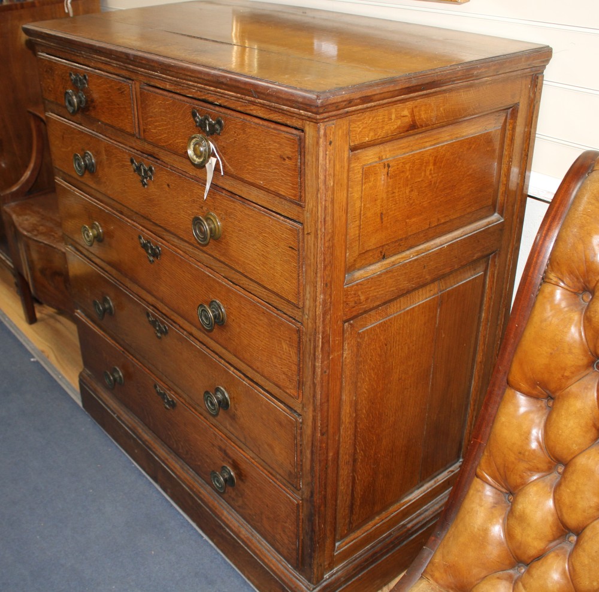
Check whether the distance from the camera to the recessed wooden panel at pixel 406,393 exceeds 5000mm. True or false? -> false
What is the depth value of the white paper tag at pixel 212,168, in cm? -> 202.8
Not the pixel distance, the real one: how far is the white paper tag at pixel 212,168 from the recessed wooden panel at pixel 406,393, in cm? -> 61.3
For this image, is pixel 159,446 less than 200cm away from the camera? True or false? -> false
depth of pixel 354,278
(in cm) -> 198.5
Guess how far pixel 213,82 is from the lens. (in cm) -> 194.6
